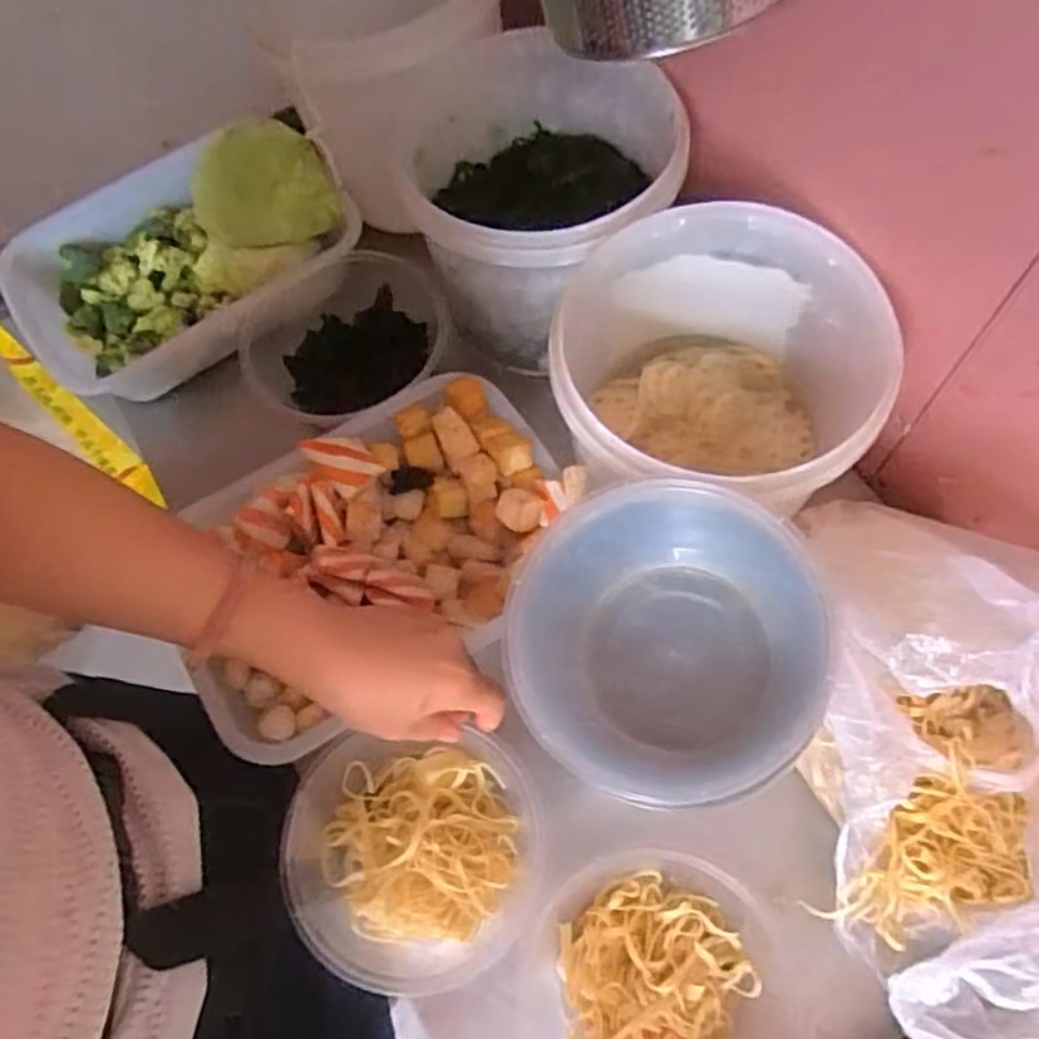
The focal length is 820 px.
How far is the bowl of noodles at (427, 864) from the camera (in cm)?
53.4
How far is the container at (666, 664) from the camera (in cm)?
45.7
